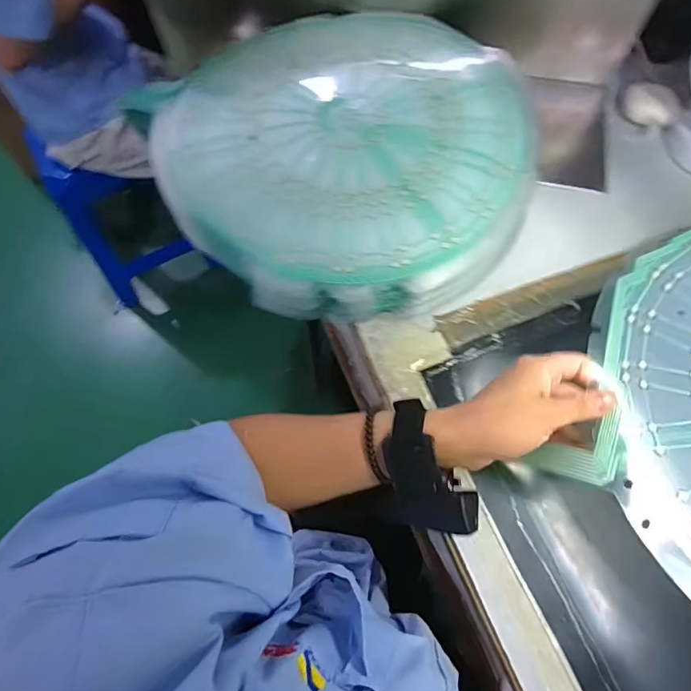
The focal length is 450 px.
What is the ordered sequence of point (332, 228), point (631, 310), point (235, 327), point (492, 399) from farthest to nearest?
point (235, 327), point (332, 228), point (631, 310), point (492, 399)

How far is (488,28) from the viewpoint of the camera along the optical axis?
21.71 inches

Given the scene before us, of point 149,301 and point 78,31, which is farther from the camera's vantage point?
point 149,301

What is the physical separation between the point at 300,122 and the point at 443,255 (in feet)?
0.63

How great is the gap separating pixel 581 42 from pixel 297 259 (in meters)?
0.43

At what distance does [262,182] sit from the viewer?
419 mm

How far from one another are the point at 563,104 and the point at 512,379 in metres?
0.42

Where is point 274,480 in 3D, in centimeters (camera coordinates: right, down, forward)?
(-5.3, 10.0, 33.3)

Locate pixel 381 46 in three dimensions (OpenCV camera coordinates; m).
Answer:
(0.038, -0.315, 0.494)

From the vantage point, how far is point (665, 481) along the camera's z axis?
1.020 feet

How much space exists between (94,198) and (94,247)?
124mm

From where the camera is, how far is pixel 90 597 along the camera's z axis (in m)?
0.17

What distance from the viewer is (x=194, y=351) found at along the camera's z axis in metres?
1.15

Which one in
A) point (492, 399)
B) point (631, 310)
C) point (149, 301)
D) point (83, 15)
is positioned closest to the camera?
point (492, 399)

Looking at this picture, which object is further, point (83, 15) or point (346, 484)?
point (83, 15)

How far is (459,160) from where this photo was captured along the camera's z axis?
1.452ft

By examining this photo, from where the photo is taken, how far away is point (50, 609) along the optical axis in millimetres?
160

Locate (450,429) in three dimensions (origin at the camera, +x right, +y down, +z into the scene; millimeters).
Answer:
(70, 57, 305)

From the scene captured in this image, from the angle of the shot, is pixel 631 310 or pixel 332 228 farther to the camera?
pixel 332 228

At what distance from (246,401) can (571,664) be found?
1019 millimetres

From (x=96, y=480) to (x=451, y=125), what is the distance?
43.0 cm

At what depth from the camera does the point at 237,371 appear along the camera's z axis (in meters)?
1.20

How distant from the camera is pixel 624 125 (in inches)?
21.30
